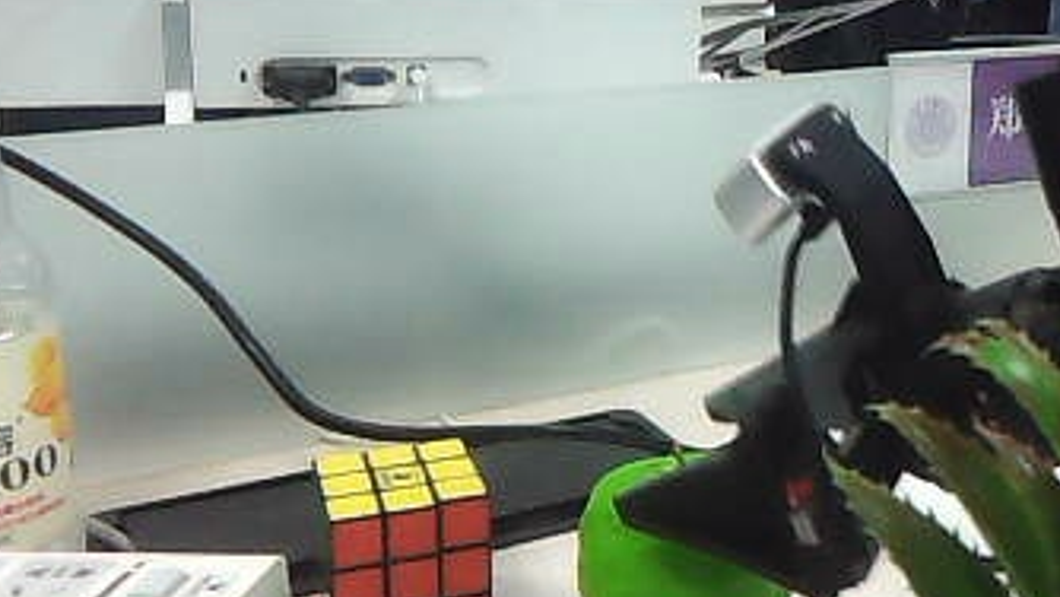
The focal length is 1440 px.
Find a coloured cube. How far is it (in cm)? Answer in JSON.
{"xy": [410, 512], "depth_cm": 51.3}
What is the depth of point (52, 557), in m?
0.51
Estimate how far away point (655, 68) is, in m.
0.92
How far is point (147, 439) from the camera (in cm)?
68.0
